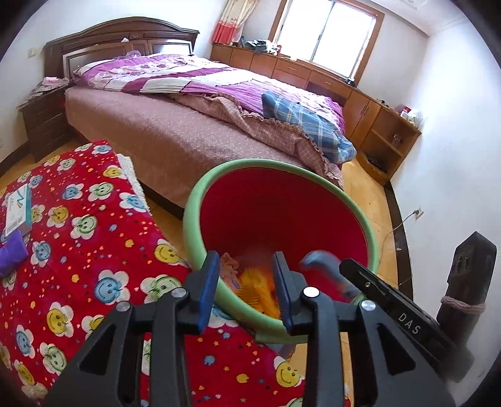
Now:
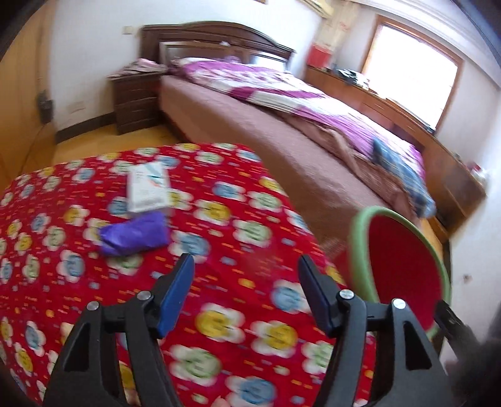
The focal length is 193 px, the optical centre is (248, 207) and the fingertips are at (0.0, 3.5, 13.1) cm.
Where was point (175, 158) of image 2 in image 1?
[41, 175]
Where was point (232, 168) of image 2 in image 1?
[83, 167]
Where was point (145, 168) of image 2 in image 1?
[17, 193]
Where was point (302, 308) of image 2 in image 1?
[120, 298]
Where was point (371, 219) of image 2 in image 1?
[221, 176]
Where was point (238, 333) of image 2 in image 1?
[70, 327]
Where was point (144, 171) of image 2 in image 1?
[15, 197]
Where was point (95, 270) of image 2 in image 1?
out of view
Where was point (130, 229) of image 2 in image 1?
[4, 250]
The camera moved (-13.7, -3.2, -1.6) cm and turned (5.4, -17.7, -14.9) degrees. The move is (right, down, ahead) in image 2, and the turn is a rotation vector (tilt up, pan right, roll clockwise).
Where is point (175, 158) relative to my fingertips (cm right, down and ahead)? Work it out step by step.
In image 1: (41, 175)
Lens distortion: too large to triangulate
Estimated depth ≈ 29.0 cm
Right of the camera ≈ -11.9 cm
Down from the camera ≈ -7.9 cm
Offset = (right, down, depth) - fingertips = (-11.9, -7.9, 29.0) - (0.0, 3.5, 13.1) = (-11.9, -11.4, 15.9) cm
Between the fingers? no
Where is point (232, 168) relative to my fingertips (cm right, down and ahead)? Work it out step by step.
In image 1: (83, 167)
Lens distortion: too large to triangulate
Estimated depth ≈ 30.2 cm
Right of the camera = (x - centre x) * depth / focal length = (232 - 248) * 30.2 / 193 = -2.5 cm
Down from the camera = (y - centre y) * depth / focal length = (168 - 207) * 30.2 / 193 = -6.1 cm
Offset = (right, down, depth) - fingertips = (-2.5, -6.1, 30.2) - (0.0, 3.5, 13.1) = (-2.5, -9.6, 17.1) cm
Between the fingers? no
